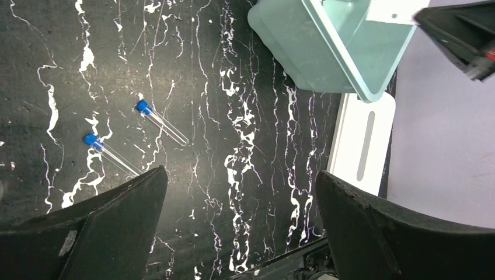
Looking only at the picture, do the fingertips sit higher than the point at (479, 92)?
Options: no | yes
no
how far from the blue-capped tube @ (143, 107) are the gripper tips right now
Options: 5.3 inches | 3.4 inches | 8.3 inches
8.3 inches
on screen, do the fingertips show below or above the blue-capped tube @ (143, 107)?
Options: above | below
below
